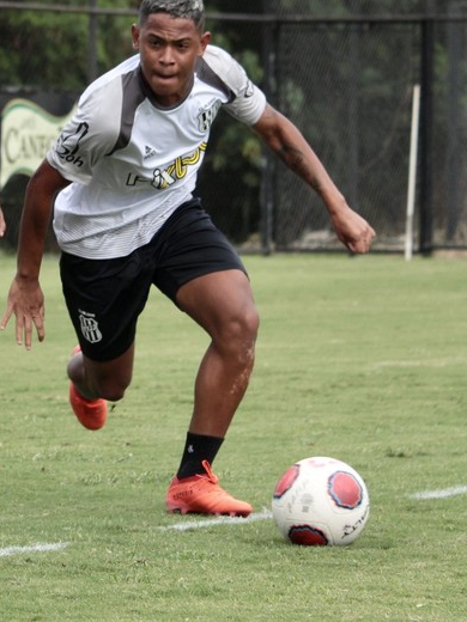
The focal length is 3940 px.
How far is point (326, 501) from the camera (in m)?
11.852
